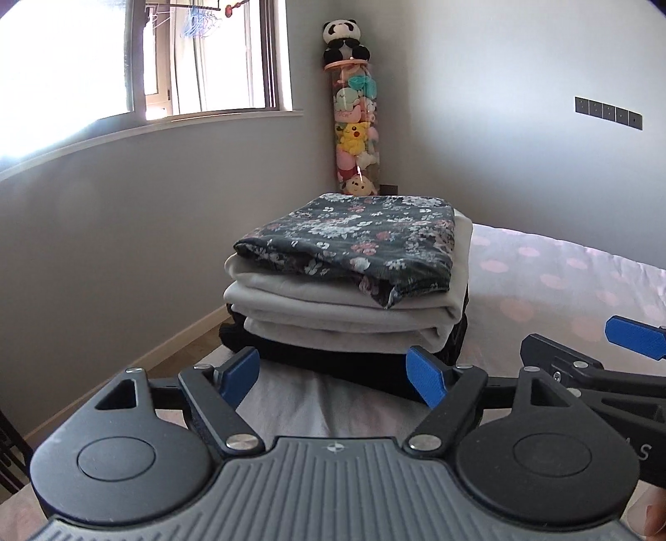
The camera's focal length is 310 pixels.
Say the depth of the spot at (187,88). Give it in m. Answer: Looks like 1.948 m.
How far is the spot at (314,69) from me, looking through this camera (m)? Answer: The spot at (314,69) sits about 1.529 m away.
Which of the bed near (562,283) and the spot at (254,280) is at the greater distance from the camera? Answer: That would be the bed near (562,283).
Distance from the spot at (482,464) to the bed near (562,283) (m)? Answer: It's about 0.698 m.
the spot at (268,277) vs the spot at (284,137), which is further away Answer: Looks like the spot at (284,137).
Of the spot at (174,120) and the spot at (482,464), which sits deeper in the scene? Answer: The spot at (174,120) is deeper.
